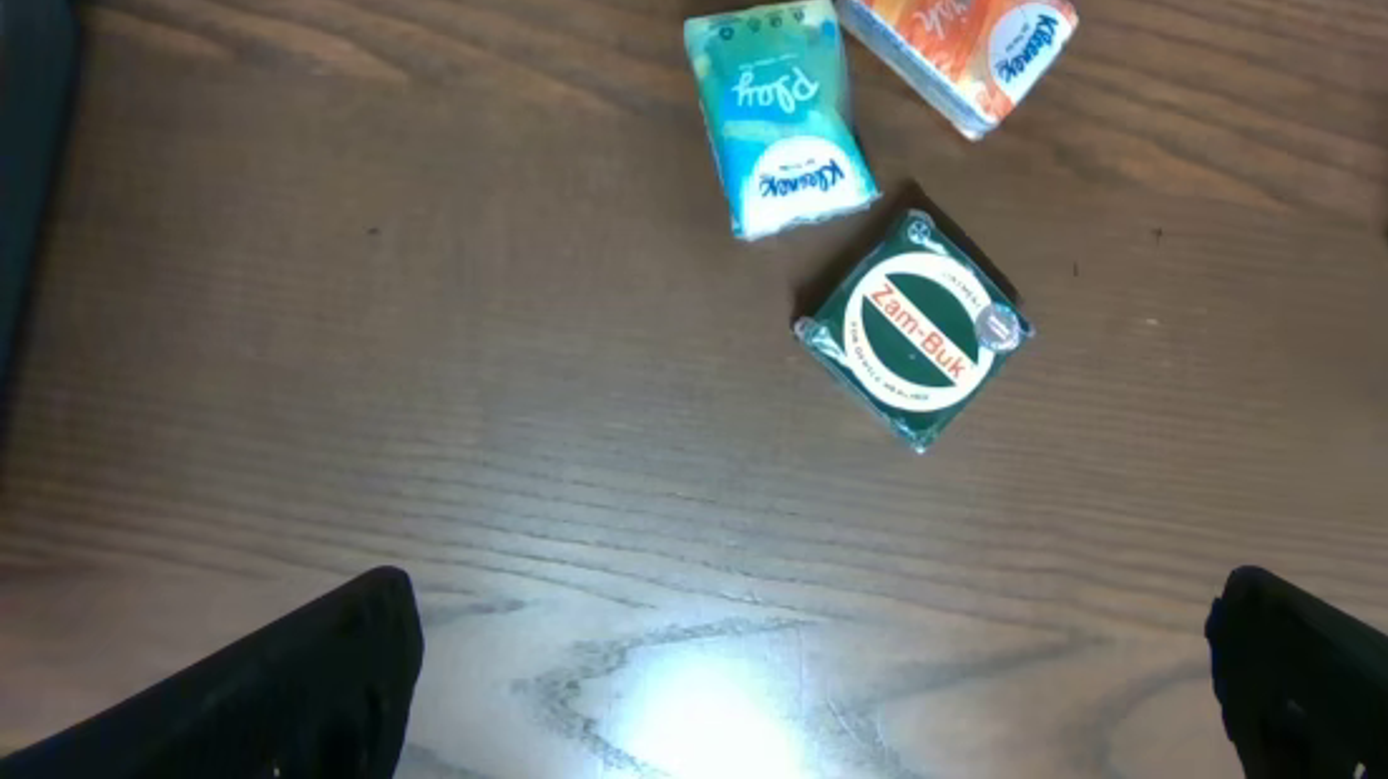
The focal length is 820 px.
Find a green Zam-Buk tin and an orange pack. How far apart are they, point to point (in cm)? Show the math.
Green Zam-Buk tin: at (914, 330), depth ≈ 29.0 cm
Orange pack: at (969, 28), depth ≈ 28.5 cm
Offset in the image plane ≈ 10.7 cm
Depth offset = 29.0 - 28.5 = 0.5 cm
Straight-line distance = √(offset in the image plane² + depth offset²) = √(10.7² + 0.5²) = 10.7 cm
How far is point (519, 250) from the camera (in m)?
0.297
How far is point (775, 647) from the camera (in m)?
0.309
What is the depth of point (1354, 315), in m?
0.338
